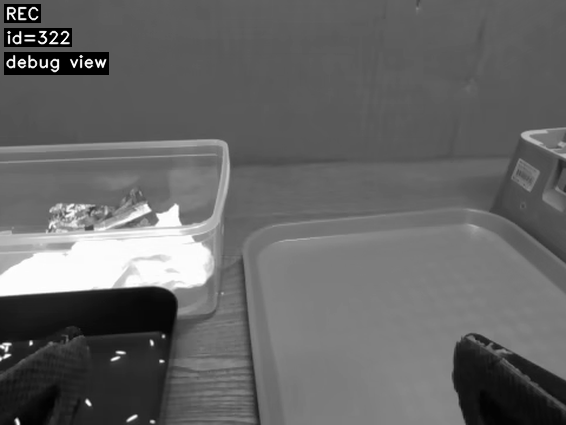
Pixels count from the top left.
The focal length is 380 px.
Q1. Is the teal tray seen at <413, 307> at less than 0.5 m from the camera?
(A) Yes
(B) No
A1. A

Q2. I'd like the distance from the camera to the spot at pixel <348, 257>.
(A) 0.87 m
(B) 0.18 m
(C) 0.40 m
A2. C

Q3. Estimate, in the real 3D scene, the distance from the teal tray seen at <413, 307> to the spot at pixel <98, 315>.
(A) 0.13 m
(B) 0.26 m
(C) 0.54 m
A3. B

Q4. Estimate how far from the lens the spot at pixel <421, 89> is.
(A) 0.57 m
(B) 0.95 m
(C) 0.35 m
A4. A

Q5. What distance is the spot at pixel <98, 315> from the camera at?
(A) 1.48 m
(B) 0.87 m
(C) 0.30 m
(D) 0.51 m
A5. C

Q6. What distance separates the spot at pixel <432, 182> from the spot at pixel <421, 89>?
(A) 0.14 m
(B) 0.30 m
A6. A

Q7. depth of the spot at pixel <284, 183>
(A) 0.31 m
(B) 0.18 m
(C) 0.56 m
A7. C

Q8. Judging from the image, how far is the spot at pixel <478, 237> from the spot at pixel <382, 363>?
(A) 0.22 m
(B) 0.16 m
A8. A

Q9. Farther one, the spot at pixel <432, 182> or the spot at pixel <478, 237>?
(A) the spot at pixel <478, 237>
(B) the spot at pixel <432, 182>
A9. B

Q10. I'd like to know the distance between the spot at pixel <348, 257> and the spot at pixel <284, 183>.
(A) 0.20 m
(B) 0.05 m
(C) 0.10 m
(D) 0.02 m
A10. A

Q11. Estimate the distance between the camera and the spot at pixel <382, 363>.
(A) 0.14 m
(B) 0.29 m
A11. B

